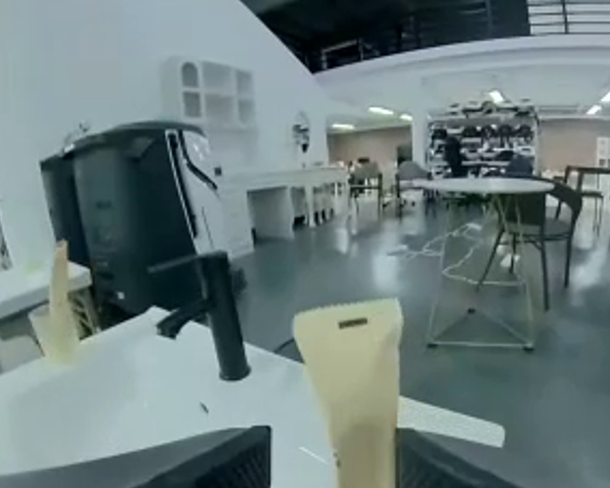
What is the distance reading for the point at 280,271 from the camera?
255.7 cm

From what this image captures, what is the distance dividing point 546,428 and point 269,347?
116.0cm

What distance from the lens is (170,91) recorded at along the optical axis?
2800mm

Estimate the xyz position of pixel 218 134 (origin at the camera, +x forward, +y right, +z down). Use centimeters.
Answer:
(323.9, -89.3, -112.3)

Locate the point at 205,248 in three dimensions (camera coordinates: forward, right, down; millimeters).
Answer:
(1766, -551, 20)

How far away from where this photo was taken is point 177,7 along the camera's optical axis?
9.171 ft

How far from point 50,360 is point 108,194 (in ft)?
3.69

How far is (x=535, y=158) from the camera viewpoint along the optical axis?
4.70 m

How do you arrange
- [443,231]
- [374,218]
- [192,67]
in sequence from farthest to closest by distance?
1. [374,218]
2. [443,231]
3. [192,67]

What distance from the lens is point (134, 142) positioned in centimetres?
141.8

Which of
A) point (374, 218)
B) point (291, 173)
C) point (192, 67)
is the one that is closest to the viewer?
point (192, 67)

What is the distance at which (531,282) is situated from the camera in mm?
1756

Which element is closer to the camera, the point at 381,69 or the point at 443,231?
the point at 443,231

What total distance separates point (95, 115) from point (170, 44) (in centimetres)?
106.6

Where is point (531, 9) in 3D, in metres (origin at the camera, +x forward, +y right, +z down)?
(4.220, 3.780, -4.171)

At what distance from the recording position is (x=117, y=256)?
1494 mm

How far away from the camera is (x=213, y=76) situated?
304.8cm

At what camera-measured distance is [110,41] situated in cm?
233.2

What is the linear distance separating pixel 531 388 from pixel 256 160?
11.428 feet

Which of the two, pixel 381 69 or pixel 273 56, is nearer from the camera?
pixel 273 56

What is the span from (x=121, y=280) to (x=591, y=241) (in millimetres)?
3836

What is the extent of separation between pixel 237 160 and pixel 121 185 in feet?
7.19

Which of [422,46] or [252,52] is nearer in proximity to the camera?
[252,52]
